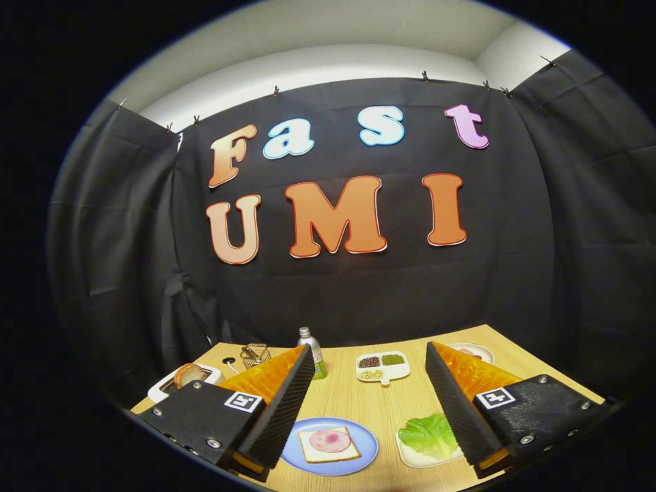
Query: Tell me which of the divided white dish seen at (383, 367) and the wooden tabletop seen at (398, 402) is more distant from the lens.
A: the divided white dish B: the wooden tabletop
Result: A
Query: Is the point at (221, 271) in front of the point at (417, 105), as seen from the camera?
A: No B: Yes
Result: A
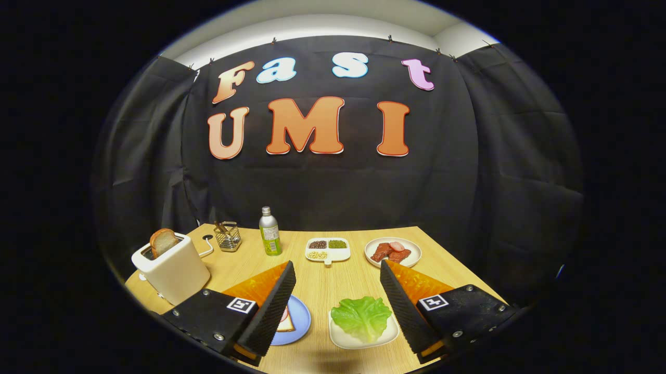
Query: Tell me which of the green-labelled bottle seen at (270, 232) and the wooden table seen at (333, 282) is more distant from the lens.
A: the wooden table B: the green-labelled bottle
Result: B
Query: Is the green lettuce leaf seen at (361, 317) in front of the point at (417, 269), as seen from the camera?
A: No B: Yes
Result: B
